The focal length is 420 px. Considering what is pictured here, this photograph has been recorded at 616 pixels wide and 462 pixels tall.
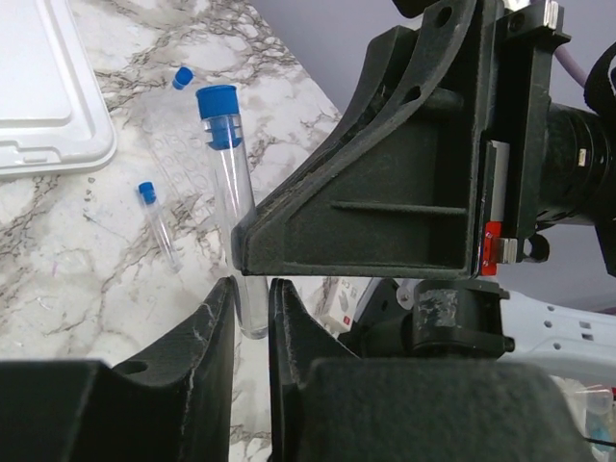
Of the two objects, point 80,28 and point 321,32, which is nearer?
point 80,28

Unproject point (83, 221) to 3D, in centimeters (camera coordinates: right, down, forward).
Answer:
(-18.1, -0.7, 32.2)

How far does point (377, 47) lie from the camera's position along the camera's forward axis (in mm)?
183

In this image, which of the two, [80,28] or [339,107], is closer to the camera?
[80,28]

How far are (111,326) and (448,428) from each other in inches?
12.72

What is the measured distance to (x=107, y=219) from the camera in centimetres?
33.5

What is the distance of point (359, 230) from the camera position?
0.475 ft

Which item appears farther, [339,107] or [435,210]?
[339,107]

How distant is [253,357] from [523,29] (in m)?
0.32

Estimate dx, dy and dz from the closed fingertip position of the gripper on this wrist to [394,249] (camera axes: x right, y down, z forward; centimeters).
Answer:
(4.9, -1.4, 0.3)

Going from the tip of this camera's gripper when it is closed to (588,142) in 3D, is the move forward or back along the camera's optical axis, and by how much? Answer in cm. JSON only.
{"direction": "forward", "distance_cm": 3.5}

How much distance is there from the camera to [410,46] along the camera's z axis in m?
0.17

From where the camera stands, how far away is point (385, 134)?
0.14 metres

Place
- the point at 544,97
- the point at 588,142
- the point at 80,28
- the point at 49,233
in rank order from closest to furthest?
the point at 544,97 → the point at 588,142 → the point at 49,233 → the point at 80,28

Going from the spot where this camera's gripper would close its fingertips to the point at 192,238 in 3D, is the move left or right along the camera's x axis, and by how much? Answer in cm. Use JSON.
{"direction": "left", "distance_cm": 8.9}

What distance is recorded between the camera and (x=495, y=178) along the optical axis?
15.2cm

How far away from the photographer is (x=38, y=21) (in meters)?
0.35

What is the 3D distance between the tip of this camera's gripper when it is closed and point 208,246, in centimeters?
25.1

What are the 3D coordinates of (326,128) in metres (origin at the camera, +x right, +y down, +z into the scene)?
(0.025, -0.142, 0.582)

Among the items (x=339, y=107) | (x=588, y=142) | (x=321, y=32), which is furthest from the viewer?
(x=339, y=107)

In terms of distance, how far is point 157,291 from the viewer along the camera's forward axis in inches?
13.36

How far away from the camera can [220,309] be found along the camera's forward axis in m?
0.11

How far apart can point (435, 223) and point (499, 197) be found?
0.079 feet

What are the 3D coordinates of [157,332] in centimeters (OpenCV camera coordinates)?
(-12.2, 8.2, 32.7)

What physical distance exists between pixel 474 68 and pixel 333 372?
143 mm

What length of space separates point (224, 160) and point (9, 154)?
0.26 metres
